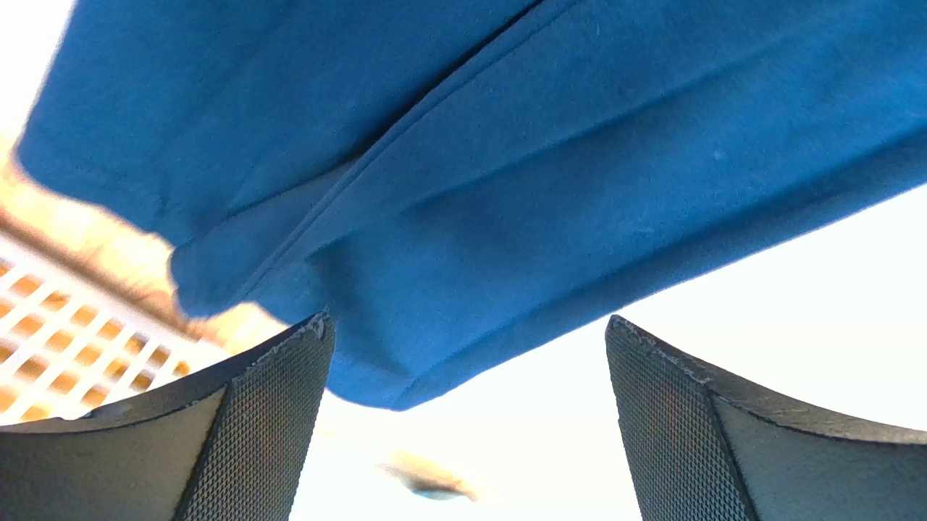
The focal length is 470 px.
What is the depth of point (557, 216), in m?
0.15
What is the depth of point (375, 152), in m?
0.14
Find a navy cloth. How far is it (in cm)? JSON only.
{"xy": [455, 168], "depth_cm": 14.1}
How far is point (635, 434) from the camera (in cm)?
12.0
